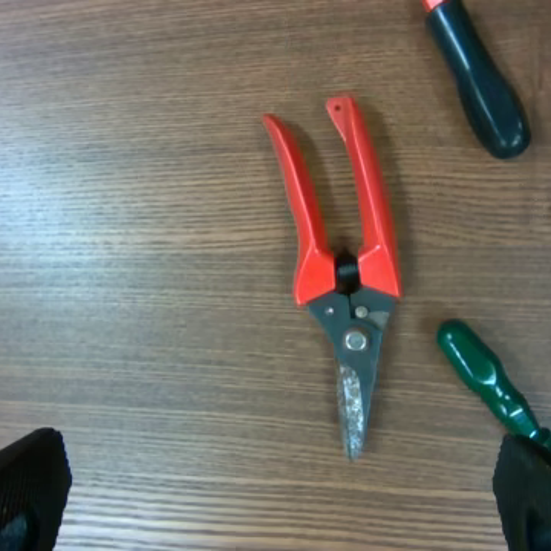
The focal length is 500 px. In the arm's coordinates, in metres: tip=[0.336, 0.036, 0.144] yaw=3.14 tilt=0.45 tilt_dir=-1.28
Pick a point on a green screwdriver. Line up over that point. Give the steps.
Green screwdriver: pixel (473, 358)
Going straight down, the gripper lands at: (324, 342)
Offset right in the image: about 0.068 m
Offset up in the image: about -0.003 m
Image right, in the arm's axes = (cos(yaw), sin(yaw)) = (cos(3.14), sin(3.14)) = (-1.000, 0.002)
Image up, in the arm's axes = (-sin(yaw), cos(yaw)) = (-0.002, -1.000)
Move = offset right * image right + offset up * image up = 0.068 * (-1.000, 0.002) + (-0.003) * (-0.002, -1.000) = (-0.068, 0.003) m
Target = tip + move = (0.336, 0.036) + (-0.068, 0.003) = (0.268, 0.039) m
Length of the move = sqrt((-0.068)^2 + 0.003^2) = 0.068 m
Lined up before the move (within 0.02 m)? 0.068 >= 0.02, so no
